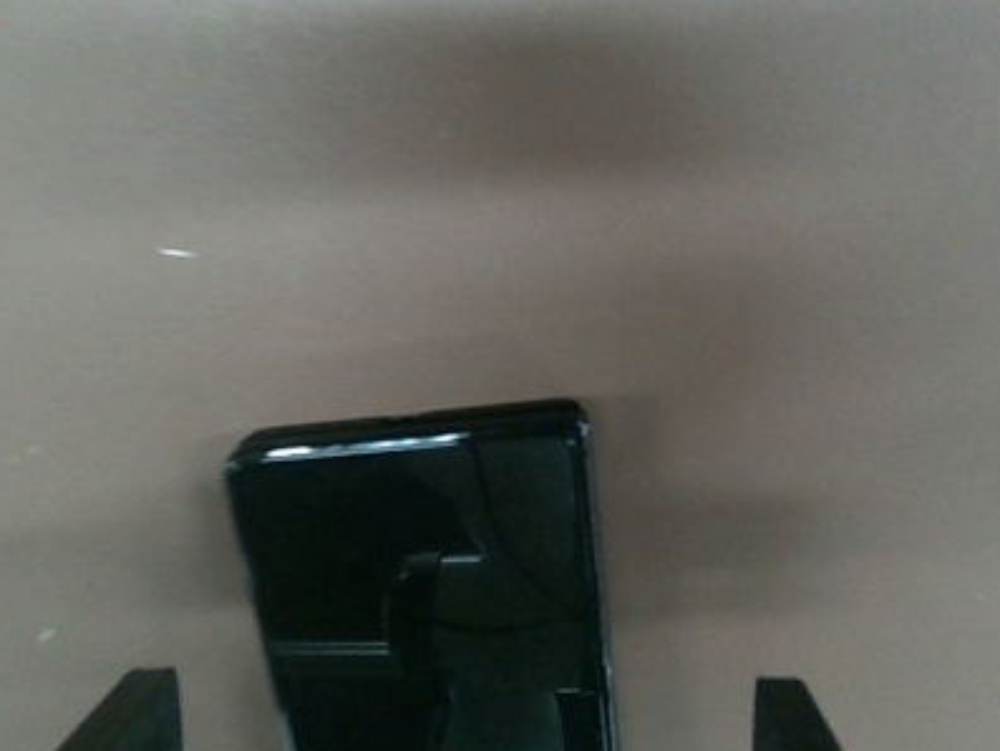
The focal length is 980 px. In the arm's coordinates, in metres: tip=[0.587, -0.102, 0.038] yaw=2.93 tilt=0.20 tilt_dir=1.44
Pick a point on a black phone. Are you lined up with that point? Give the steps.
Black phone: pixel (419, 548)
Going straight down, the gripper lands at: (482, 586)
Error right in the image: about -0.012 m
Error up in the image: about 0.009 m
Image right, in the arm's axes = (cos(yaw), sin(yaw)) = (cos(2.93), sin(2.93)) = (-0.978, 0.210)
Image up, in the arm's axes = (-sin(yaw), cos(yaw)) = (-0.210, -0.978)
Move = error right * image right + error up * image up = -0.012 * (-0.978, 0.210) + 0.009 * (-0.210, -0.978) = (0.010, -0.011) m
New position = tip + move = (0.587, -0.102) + (0.010, -0.011) = (0.597, -0.113) m
Length of the move = sqrt(0.010^2 + (-0.011)^2) = 0.015 m
Lined up (within 0.02 m)? 0.015 < 0.02, so yes
